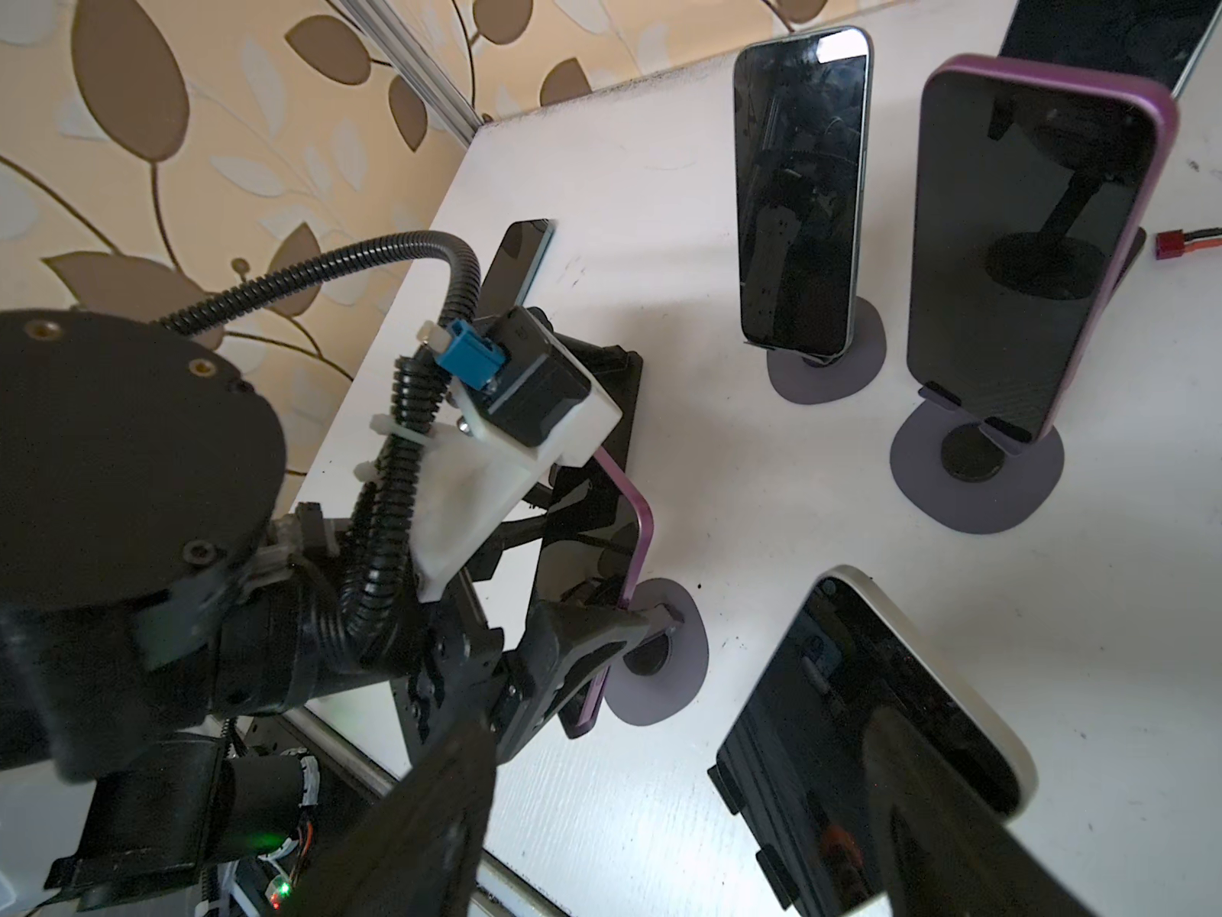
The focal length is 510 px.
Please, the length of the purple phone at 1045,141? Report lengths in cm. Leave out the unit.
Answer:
14.2
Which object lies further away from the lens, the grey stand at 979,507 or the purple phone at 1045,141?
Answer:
grey stand
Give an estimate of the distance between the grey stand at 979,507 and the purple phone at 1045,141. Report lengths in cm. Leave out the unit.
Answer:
18.9
